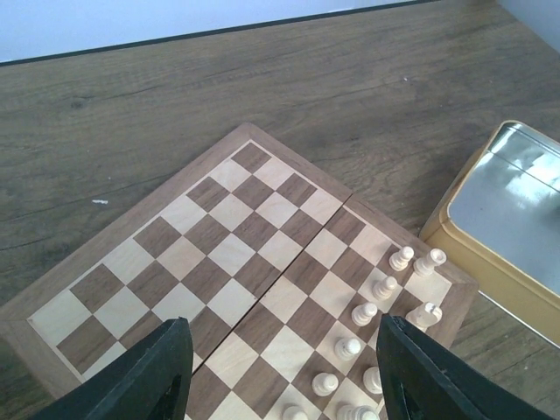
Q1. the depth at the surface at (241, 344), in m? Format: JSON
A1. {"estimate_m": 0.261}

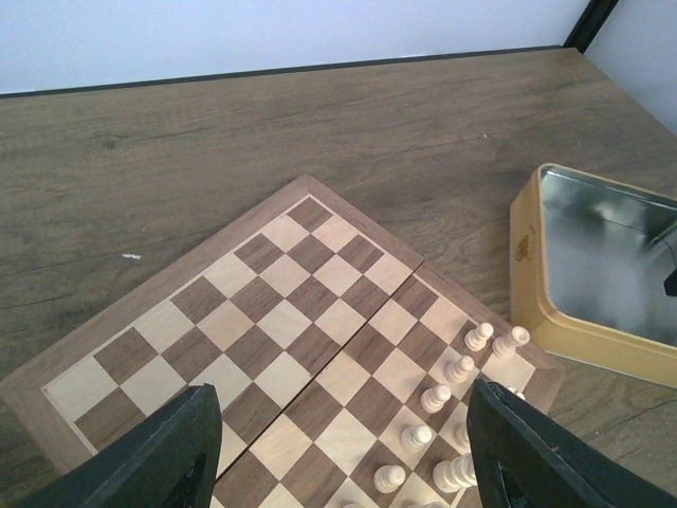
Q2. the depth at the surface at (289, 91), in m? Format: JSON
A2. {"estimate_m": 0.513}

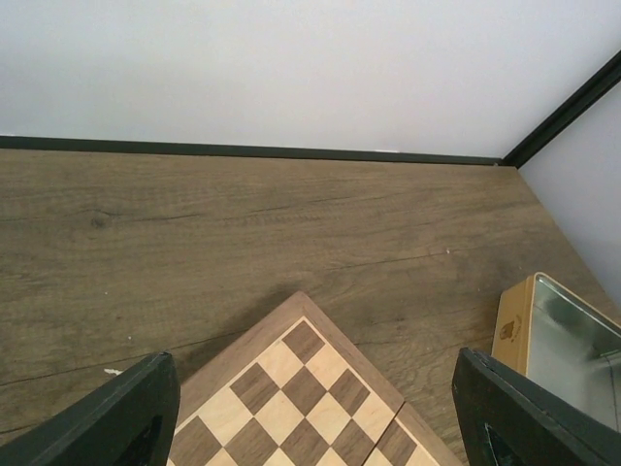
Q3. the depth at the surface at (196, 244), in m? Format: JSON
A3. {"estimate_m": 0.390}

